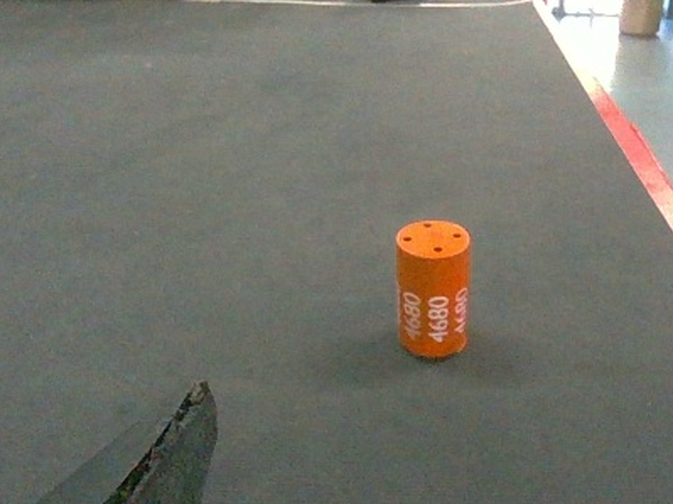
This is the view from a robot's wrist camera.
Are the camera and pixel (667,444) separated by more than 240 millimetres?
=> Yes.
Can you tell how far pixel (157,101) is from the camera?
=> Maybe 920 millimetres.
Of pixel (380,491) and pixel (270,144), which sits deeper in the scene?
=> It would be pixel (270,144).
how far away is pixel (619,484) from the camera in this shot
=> 336 millimetres or so.
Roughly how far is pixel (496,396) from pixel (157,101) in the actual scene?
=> Around 678 millimetres.
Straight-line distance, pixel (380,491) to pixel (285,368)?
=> My estimate is 114 millimetres.
